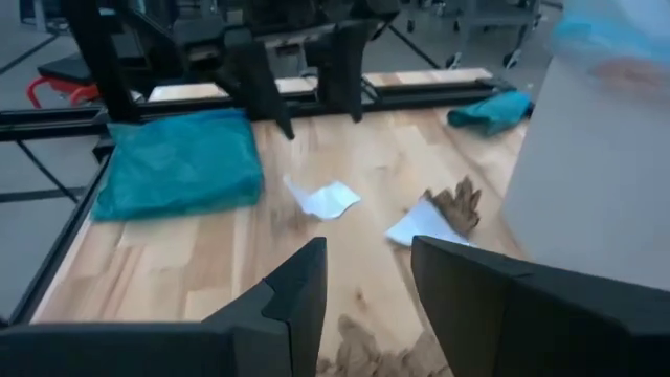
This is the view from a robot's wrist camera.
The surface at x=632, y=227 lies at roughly 254 mm from the camera.
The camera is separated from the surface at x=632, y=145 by 243 mm.
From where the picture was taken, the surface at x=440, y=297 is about 85 mm away.
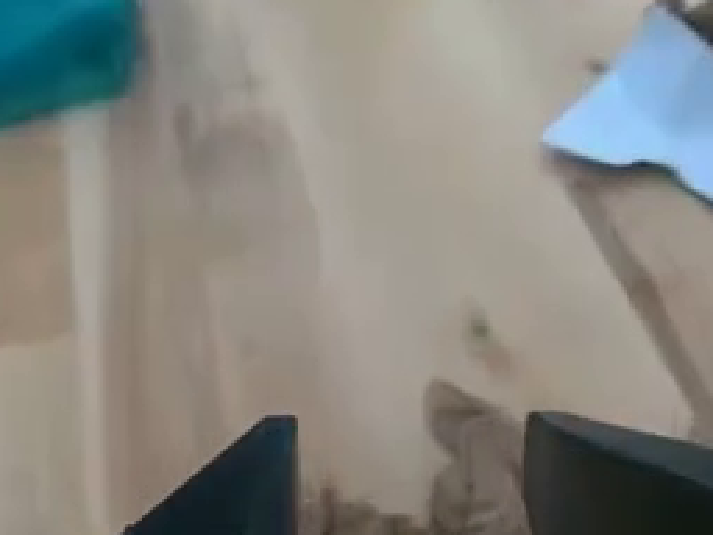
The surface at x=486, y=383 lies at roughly 278 mm from the camera.
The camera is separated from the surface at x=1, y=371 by 288 mm.
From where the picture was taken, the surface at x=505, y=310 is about 295 mm away.
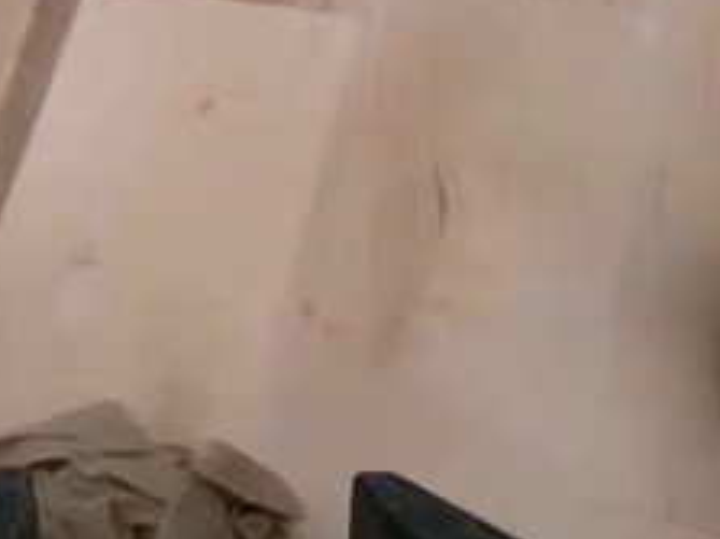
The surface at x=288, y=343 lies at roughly 150 mm from the camera.
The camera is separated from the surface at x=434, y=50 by 169 mm.
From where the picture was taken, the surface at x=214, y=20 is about 170 mm away.
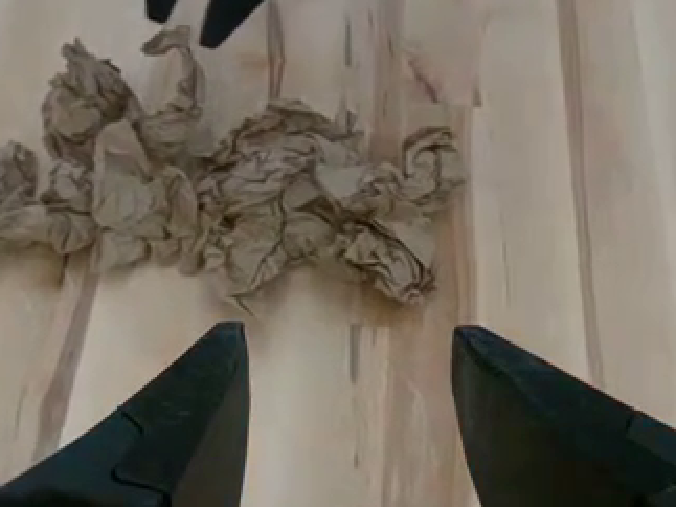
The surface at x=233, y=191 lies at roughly 307 mm from the camera.
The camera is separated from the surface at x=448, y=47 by 377 mm.
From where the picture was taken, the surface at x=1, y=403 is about 277 mm away.
